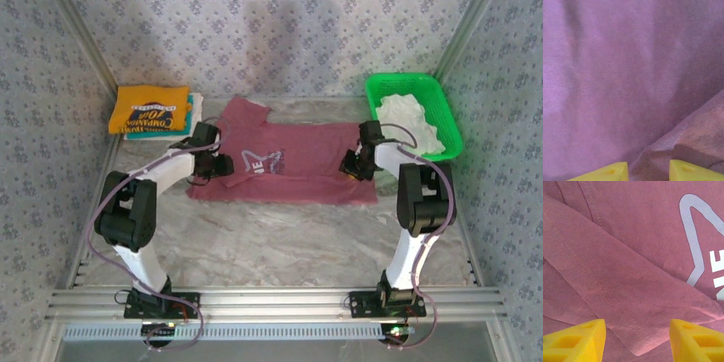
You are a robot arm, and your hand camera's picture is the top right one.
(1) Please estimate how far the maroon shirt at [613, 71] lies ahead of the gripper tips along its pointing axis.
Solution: Around 3.0 cm forward.
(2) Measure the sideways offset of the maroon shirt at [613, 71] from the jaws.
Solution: It comes to 2.0 cm left.
